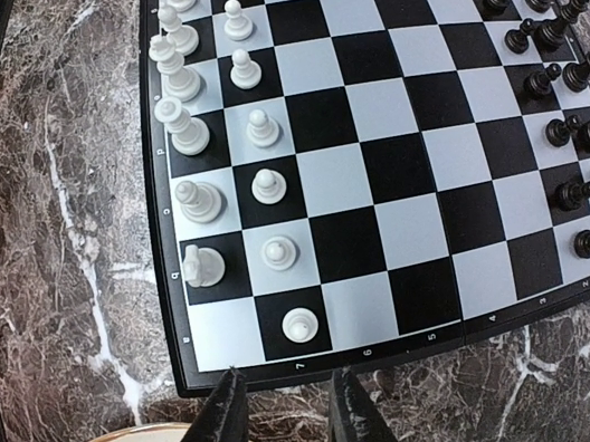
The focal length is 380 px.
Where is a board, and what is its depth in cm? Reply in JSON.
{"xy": [420, 166], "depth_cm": 18.0}
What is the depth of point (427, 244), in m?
0.172
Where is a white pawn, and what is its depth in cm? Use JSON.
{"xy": [246, 74], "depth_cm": 18.5}
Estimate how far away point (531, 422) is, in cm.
16.3
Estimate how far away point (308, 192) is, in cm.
18.1
